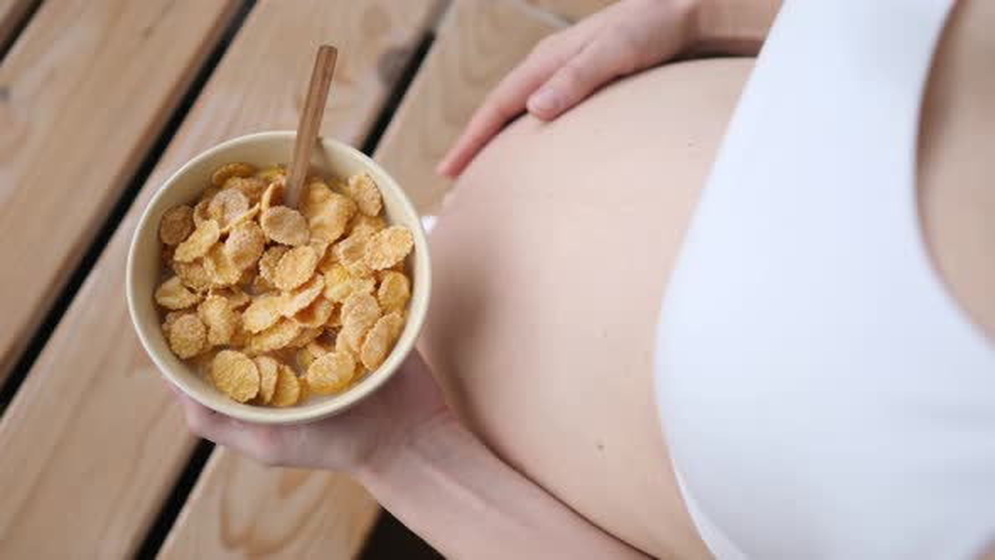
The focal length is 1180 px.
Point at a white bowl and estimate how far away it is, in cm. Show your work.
Pixel: (191, 189)
Endpoints: (130, 304), (420, 230)
Size in the image = √((420 - 130)² + (304 - 230)²) = 299 px
Real size ≈ 13.8 cm
Distance from the camera = focal length · real size / size in the image = 1180 · 13.8 / 299 = 54.5 cm
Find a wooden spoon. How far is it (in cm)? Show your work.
Pixel: (311, 122)
Endpoints: (289, 206), (329, 46)
Size in the image = √((329 - 289)² + (206 - 46)²) = 165 px
Real size ≈ 7.6 cm
Distance from the camera = focal length · real size / size in the image = 1180 · 7.6 / 165 = 54.4 cm
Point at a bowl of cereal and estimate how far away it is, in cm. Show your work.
Pixel: (279, 280)
Endpoints: (127, 284), (430, 277)
Size in the image = √((430 - 127)² + (284 - 277)²) = 303 px
Real size ≈ 13.9 cm
Distance from the camera = focal length · real size / size in the image = 1180 · 13.9 / 303 = 54.1 cm
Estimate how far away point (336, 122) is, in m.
0.76
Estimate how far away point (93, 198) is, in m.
0.71
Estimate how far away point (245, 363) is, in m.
0.52
